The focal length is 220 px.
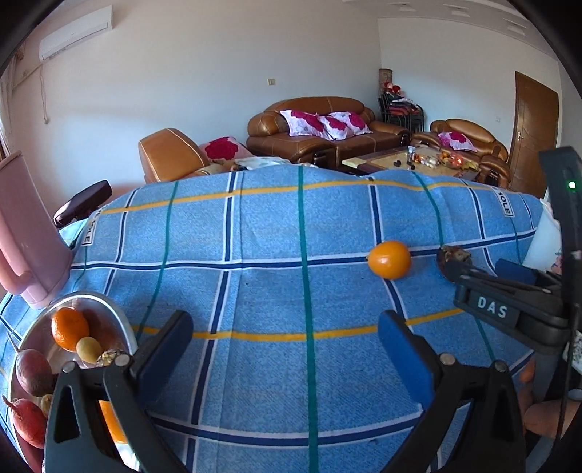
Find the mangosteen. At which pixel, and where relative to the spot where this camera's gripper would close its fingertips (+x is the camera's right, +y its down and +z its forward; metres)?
(454, 254), offset (0.168, -0.029, 0.042)

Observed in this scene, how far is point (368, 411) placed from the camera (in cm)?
10.7

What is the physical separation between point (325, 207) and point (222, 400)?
0.19 metres

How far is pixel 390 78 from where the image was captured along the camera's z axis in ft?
9.36

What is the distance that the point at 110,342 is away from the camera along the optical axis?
148 mm

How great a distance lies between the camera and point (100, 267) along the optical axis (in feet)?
0.71

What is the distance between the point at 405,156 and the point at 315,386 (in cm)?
182.7

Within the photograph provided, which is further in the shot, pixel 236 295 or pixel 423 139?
pixel 423 139

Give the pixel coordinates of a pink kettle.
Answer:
(25, 233)

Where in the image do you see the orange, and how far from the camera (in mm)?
(389, 259), 180 mm

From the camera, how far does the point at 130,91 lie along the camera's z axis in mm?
1314

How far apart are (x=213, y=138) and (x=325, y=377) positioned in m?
2.47

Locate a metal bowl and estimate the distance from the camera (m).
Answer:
(120, 320), 0.131 m

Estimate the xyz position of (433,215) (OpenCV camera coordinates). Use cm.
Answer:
(16.4, -3.7, 20.5)

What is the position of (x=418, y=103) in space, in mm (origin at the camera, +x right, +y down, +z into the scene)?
(2324, -2540, 2736)

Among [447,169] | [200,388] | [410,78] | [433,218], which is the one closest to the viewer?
[200,388]

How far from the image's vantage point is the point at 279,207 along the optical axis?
225 millimetres

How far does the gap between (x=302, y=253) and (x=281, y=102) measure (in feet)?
8.58

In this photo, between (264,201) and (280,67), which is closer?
(264,201)

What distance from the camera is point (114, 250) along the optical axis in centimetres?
23.0

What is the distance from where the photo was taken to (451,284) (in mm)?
175
